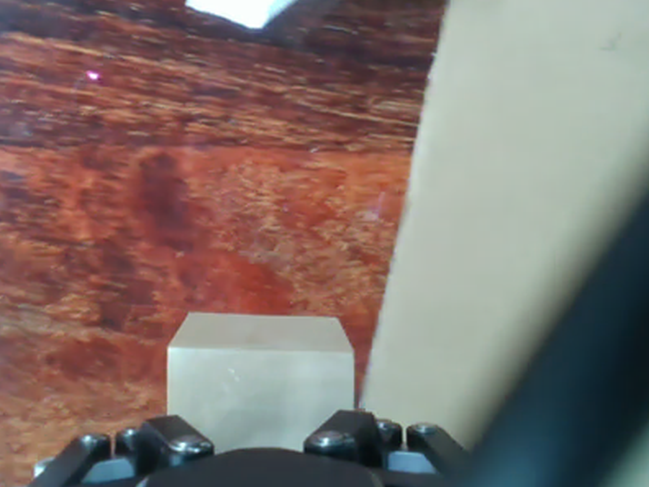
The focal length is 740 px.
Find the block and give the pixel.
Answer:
[259,376]

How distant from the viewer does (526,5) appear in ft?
1.19

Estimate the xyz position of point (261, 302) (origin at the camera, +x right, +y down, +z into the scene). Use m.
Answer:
(-0.032, 0.030, 0.374)

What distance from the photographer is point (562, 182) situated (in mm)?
368

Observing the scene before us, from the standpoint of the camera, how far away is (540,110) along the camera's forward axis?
0.36 metres

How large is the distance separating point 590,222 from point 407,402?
0.411ft

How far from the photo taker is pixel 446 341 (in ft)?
1.23

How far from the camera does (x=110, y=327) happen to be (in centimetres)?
37.4

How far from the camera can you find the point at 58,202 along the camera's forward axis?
0.37 m

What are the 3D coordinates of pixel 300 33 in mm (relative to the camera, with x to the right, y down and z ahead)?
(-12, -104, 365)

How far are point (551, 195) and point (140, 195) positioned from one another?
0.20 m

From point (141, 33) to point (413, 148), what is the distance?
148mm

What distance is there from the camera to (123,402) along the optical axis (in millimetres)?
376

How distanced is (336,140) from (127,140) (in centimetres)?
10.6

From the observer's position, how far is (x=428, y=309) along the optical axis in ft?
1.22
